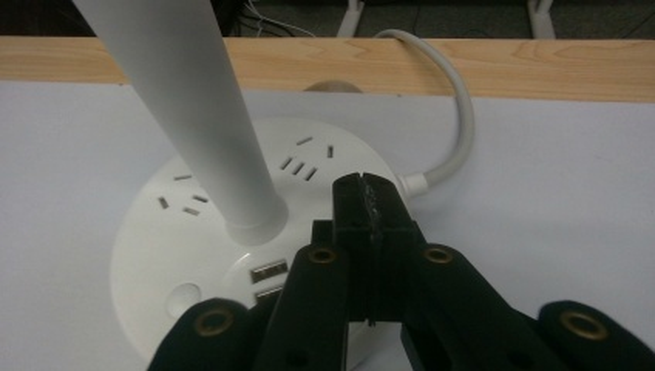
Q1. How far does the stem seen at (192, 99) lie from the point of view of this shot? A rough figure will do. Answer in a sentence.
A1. Relative to the camera, the stem seen at (192, 99) sits at a depth of 3 inches.

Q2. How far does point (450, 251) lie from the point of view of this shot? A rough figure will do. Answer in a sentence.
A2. Relative to the camera, point (450, 251) sits at a depth of 3 inches.

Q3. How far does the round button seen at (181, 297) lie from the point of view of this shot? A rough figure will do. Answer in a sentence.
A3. Relative to the camera, the round button seen at (181, 297) sits at a depth of 5 inches.

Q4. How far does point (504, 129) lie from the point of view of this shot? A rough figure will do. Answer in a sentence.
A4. Relative to the camera, point (504, 129) sits at a depth of 7 inches.

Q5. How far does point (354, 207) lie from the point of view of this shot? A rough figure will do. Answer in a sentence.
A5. Relative to the camera, point (354, 207) sits at a depth of 3 inches.

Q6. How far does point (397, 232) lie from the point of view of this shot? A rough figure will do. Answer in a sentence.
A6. Relative to the camera, point (397, 232) sits at a depth of 3 inches.

